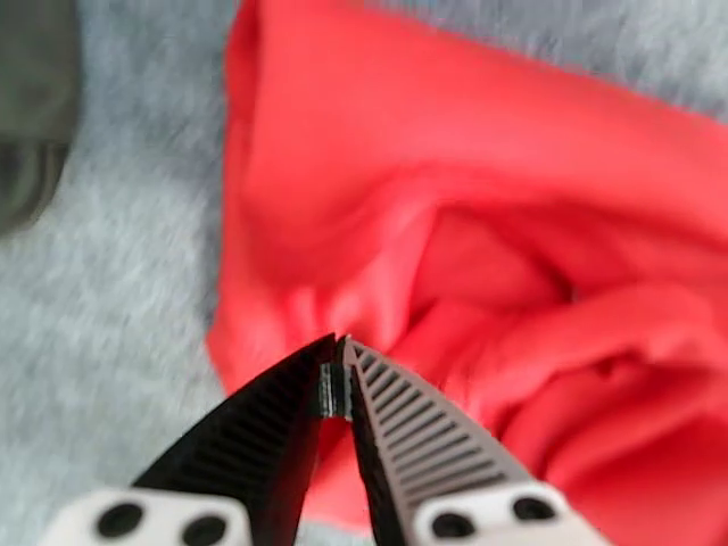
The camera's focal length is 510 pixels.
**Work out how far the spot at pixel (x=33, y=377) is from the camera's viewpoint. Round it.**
16 cm from the camera.

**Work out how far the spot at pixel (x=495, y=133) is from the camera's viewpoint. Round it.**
10 cm from the camera.

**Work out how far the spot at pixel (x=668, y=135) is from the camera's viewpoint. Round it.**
10 cm from the camera.

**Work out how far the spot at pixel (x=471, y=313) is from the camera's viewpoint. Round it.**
13 cm from the camera.

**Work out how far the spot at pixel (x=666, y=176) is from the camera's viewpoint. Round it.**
10 cm from the camera.

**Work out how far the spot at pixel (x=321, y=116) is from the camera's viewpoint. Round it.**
10 cm from the camera.

